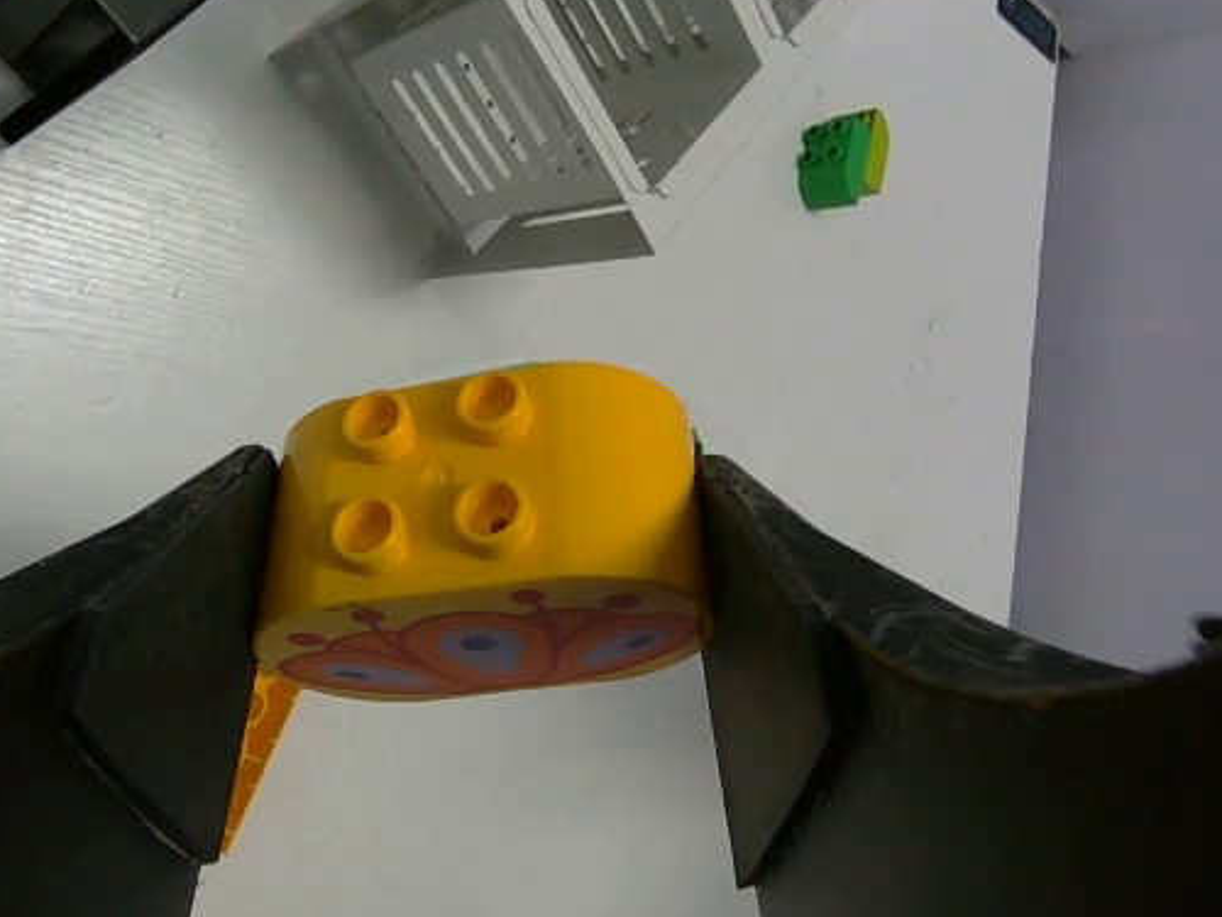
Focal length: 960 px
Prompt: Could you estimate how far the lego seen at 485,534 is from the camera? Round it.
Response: Approx. 12 centimetres

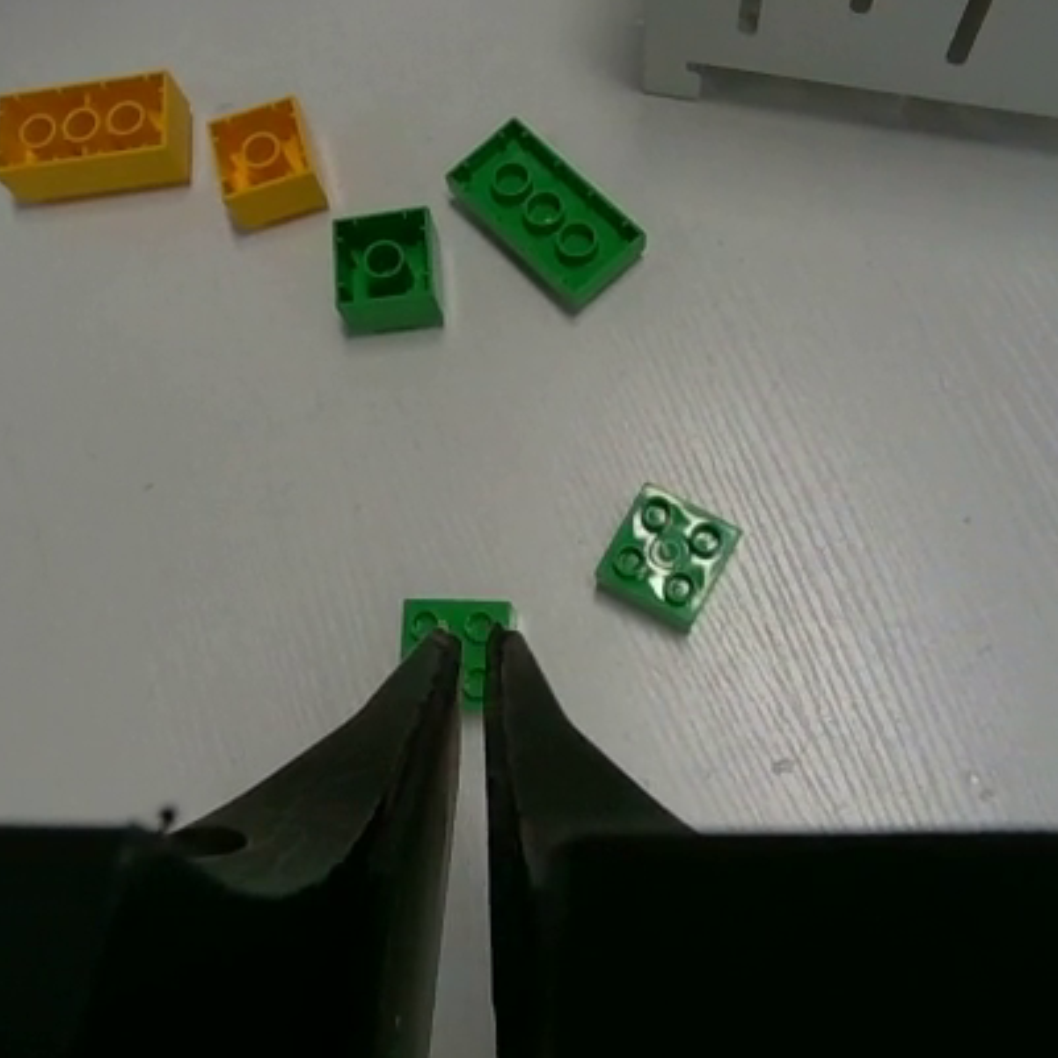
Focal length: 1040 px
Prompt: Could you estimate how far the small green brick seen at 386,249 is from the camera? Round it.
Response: Approx. 33 centimetres

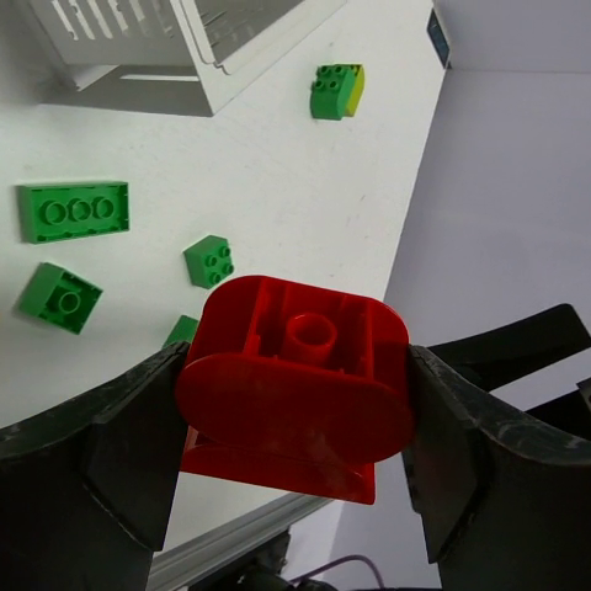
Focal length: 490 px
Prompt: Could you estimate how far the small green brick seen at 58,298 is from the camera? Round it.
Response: Approx. 28 centimetres

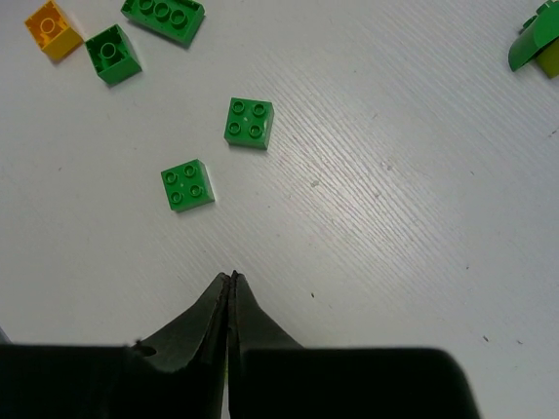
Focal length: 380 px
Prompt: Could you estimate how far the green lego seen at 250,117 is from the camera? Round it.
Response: Approx. 29 centimetres

